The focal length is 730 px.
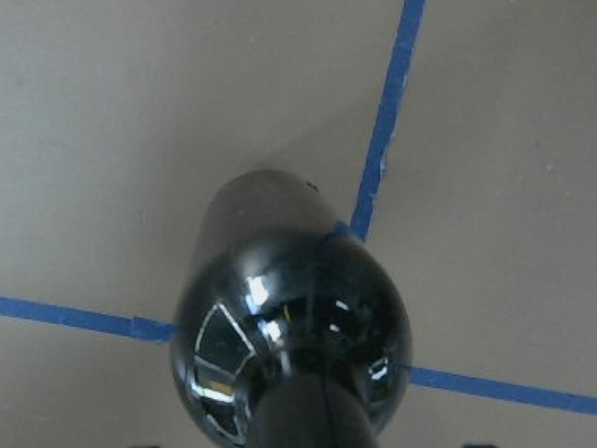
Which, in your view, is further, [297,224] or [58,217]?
[58,217]

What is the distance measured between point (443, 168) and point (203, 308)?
0.630ft

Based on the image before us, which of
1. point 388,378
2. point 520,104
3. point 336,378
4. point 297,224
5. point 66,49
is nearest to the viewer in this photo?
point 336,378

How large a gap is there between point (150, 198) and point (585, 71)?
21.9 cm

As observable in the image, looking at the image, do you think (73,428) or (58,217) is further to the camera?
(73,428)

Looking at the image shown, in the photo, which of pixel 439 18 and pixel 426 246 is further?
pixel 426 246

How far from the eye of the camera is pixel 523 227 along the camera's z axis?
0.374 metres

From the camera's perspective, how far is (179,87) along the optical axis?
34.1cm

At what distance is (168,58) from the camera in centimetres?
33.8

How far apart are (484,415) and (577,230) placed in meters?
0.110

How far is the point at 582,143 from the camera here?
366 mm

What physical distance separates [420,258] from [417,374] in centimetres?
6.4

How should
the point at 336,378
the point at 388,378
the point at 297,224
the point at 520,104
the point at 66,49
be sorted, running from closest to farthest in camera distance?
the point at 336,378 → the point at 388,378 → the point at 297,224 → the point at 66,49 → the point at 520,104

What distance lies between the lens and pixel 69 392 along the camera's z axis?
37.4 cm

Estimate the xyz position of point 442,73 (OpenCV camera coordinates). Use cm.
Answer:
(6.8, -7.2, 35.1)

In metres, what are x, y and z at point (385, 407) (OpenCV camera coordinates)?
(0.025, 0.053, 0.214)

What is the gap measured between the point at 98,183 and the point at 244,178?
72mm

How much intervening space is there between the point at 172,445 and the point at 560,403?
20.9cm

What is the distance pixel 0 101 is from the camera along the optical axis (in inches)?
13.20

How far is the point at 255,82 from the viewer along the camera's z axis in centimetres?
34.4

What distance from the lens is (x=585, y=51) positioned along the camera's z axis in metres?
0.355

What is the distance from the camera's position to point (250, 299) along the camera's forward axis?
20.0cm

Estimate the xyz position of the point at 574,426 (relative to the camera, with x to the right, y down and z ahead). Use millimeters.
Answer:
(149, 110, 405)
